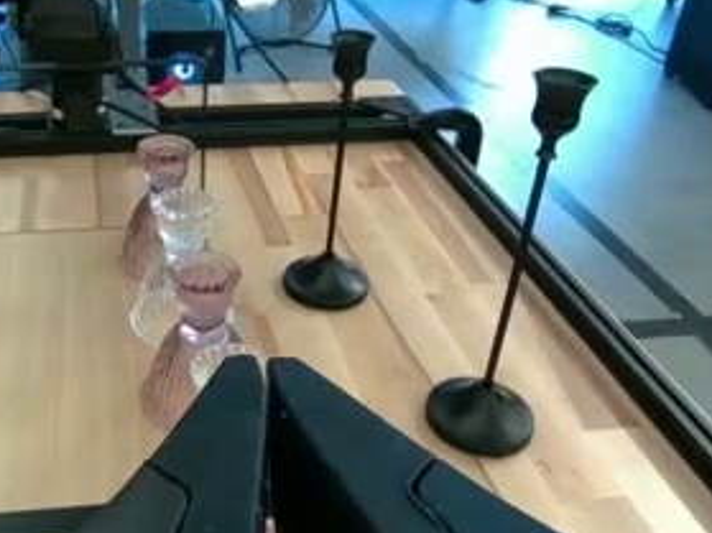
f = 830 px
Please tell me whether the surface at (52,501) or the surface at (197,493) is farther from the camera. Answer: The surface at (52,501), it's more distant.
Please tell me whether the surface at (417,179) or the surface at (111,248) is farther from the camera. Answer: The surface at (417,179), it's more distant.
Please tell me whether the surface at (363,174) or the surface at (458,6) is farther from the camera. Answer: The surface at (458,6), it's more distant.
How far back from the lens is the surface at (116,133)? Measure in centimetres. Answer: About 84.6 centimetres.
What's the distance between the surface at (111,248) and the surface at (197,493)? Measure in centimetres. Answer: It's about 56.8 centimetres.
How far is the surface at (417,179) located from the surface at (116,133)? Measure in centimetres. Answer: Roughly 31.4 centimetres.
